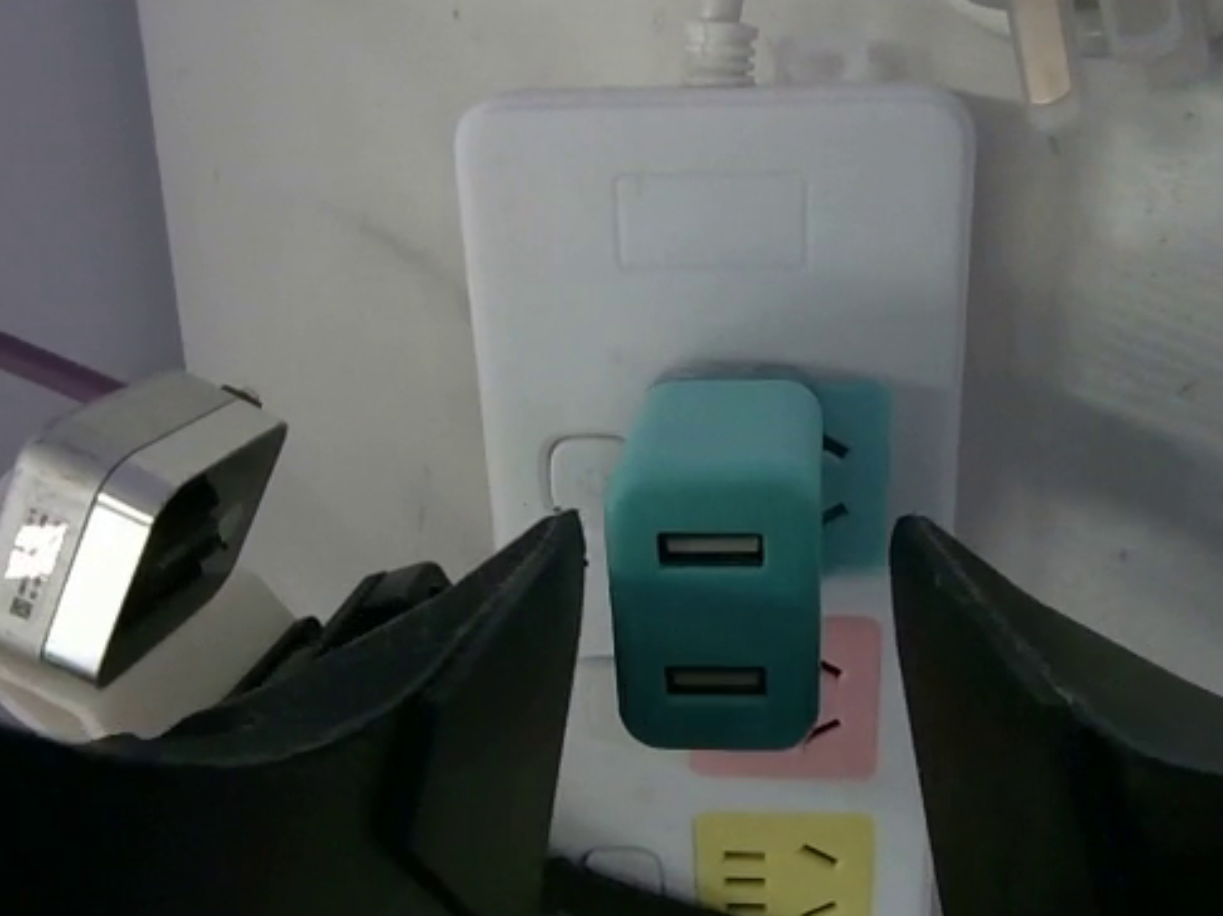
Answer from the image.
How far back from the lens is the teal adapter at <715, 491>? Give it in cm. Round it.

The distance from the camera to the teal adapter at <715, 491> is 11 cm.

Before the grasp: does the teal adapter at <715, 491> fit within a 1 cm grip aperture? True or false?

False.

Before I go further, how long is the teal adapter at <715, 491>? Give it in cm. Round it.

In the real world, the longest dimension of the teal adapter at <715, 491> is about 5 cm.

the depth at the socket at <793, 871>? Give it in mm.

Relative to the camera, the socket at <793, 871> sits at a depth of 183 mm.

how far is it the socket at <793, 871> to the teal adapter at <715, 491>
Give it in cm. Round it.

Measured point to point, the socket at <793, 871> and the teal adapter at <715, 491> are 10 cm apart.

